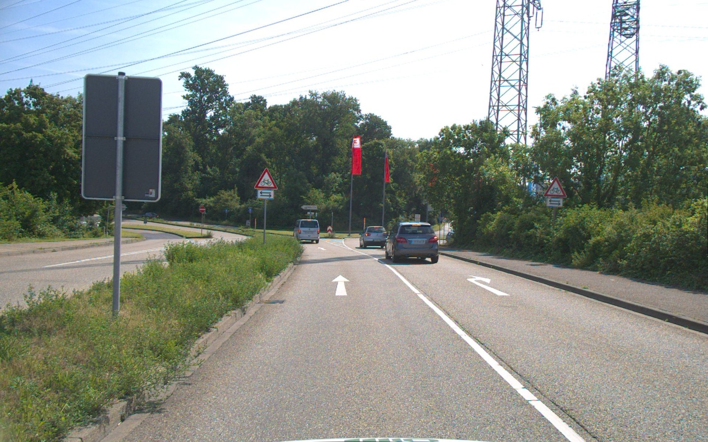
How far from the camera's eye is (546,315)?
1041cm

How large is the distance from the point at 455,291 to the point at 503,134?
29028 mm

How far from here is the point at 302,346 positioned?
793cm

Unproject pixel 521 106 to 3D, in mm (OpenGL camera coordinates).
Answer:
(11936, 7849, -43997)

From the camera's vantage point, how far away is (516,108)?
46.5 metres

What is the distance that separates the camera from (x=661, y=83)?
2717cm

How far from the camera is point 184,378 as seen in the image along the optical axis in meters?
5.23

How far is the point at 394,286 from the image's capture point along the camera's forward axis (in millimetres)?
15502

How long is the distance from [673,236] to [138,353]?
13426 millimetres

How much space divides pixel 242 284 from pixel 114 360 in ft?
17.6

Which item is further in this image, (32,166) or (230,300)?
(32,166)

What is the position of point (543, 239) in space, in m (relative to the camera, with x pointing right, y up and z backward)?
(7.15, -0.83, -23.15)

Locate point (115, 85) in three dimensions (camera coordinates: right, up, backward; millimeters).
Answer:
(-2725, 1406, -6632)

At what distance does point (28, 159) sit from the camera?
131ft

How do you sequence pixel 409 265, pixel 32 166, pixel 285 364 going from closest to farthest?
pixel 285 364 < pixel 409 265 < pixel 32 166

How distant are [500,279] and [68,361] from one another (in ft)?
44.1

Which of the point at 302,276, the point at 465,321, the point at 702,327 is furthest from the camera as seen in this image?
the point at 302,276

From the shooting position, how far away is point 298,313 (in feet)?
35.5

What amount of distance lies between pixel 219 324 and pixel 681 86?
25668 millimetres

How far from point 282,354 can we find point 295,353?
18 centimetres

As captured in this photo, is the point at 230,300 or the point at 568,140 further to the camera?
the point at 568,140

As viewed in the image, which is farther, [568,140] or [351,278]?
[568,140]

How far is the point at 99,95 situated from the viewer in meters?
6.69
